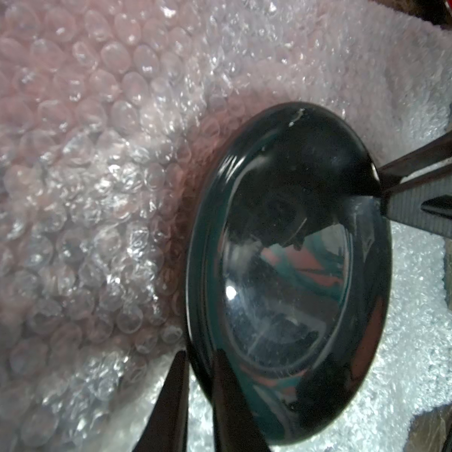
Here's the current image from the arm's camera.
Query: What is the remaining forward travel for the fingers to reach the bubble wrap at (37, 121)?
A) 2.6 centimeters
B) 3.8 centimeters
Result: A)
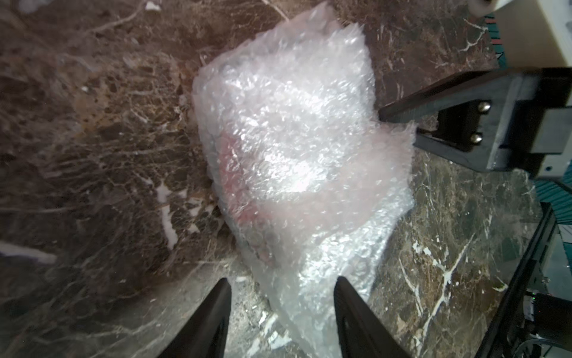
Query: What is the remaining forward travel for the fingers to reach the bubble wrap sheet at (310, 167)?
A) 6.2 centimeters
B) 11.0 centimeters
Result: A)
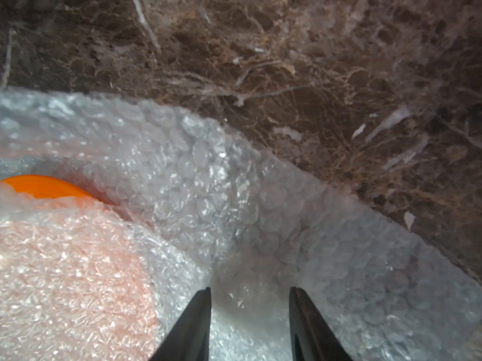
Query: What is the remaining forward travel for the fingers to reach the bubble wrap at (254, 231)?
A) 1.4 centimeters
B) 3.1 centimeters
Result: B)
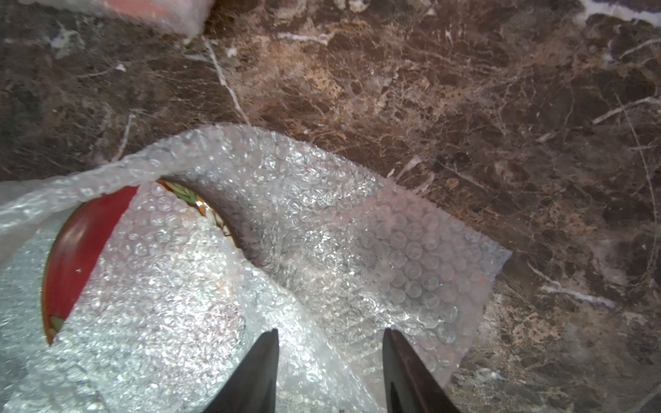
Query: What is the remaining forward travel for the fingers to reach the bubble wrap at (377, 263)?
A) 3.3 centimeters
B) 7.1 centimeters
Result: B)
